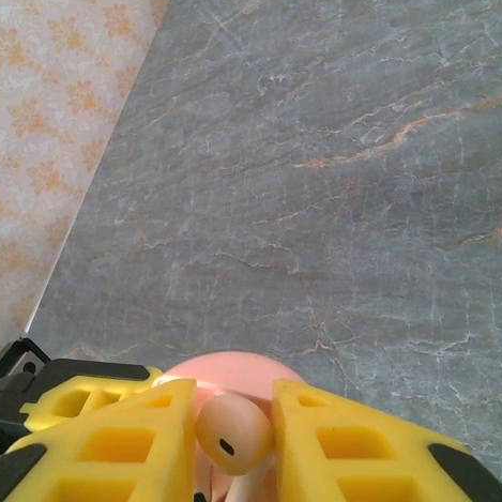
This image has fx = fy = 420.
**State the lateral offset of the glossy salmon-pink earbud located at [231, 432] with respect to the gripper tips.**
Left: 0.1 cm

